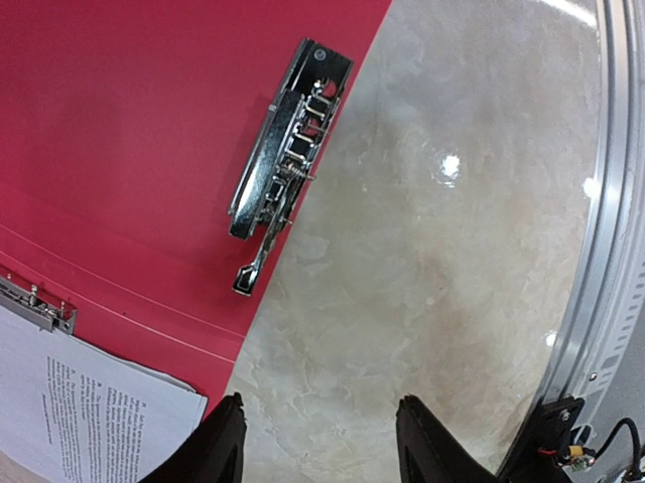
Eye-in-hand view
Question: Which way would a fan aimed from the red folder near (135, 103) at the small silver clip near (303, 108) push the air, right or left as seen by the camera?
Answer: Right

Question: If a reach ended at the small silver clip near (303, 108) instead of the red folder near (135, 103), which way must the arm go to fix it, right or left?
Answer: Left

